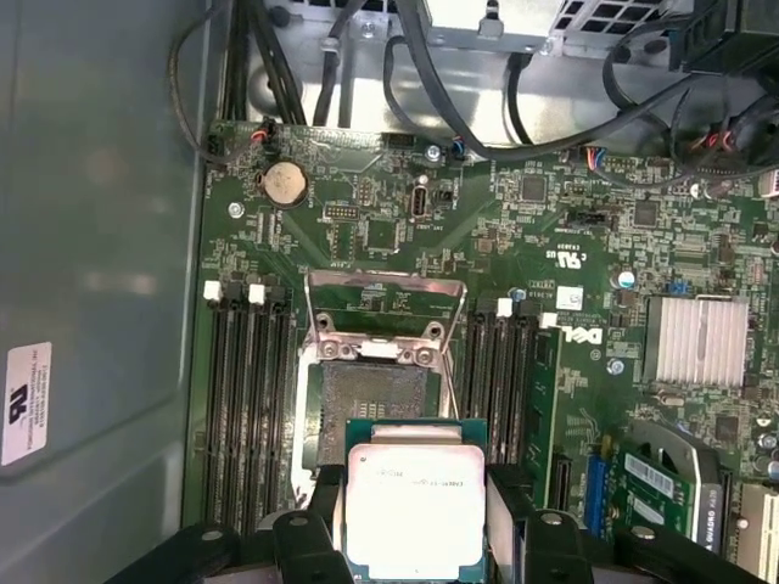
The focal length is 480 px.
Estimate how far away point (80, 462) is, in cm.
15.6
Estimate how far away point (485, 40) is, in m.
0.164
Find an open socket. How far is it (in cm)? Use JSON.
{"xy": [371, 402], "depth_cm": 23.8}
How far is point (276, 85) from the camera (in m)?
0.248
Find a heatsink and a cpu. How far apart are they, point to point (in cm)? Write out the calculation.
Heatsink: pixel (695, 340), depth ≈ 23.4 cm
Cpu: pixel (414, 500), depth ≈ 15.0 cm
Difference across the image ≈ 14.9 cm
Depth difference = 23.4 - 15.0 = 8.4 cm
Total distance = √(difference across the image² + depth difference²) = √(14.9² + 8.4²) = 17.1 cm
